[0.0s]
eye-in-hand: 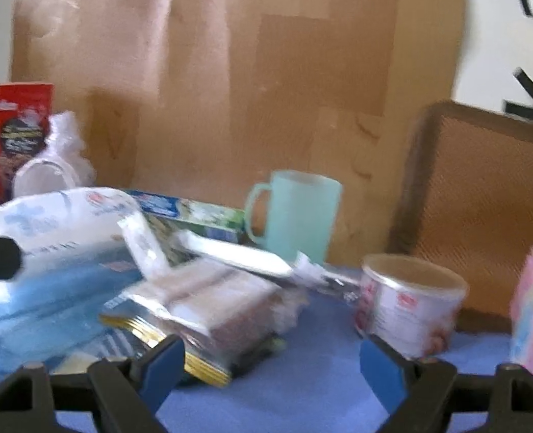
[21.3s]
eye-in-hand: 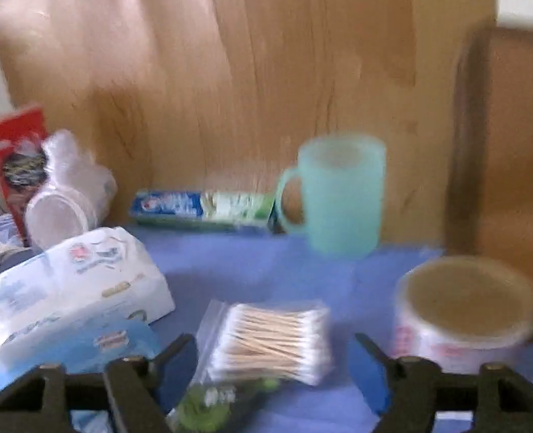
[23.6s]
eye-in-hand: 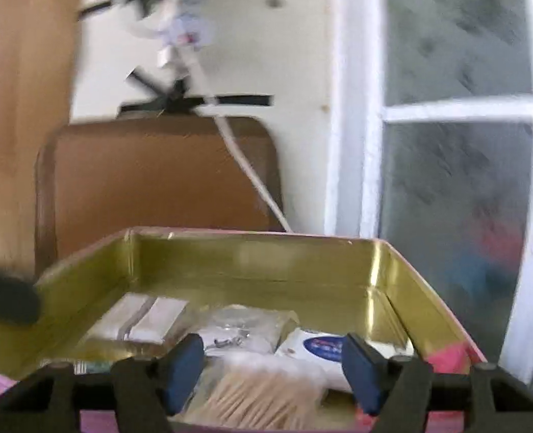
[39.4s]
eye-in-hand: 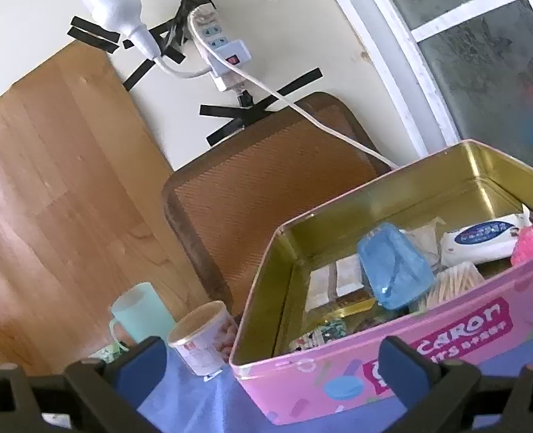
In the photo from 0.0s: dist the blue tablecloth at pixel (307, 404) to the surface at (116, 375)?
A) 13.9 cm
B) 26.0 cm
A)
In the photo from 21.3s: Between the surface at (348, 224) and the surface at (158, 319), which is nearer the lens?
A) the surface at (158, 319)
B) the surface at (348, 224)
A)
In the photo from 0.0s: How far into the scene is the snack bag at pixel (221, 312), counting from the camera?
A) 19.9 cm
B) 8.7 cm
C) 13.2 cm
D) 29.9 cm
A)
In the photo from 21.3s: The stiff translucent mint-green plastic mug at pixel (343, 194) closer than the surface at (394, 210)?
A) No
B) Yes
B)
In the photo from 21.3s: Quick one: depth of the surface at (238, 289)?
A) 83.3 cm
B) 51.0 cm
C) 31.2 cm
C)
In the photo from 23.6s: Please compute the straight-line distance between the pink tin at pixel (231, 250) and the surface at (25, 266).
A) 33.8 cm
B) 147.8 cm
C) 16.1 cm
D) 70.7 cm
A)
